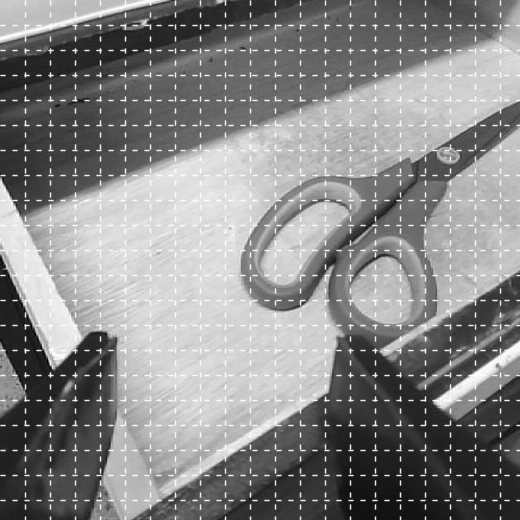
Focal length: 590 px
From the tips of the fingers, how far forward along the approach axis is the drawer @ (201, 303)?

112 millimetres.

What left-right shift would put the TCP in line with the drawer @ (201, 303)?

8 millimetres left.

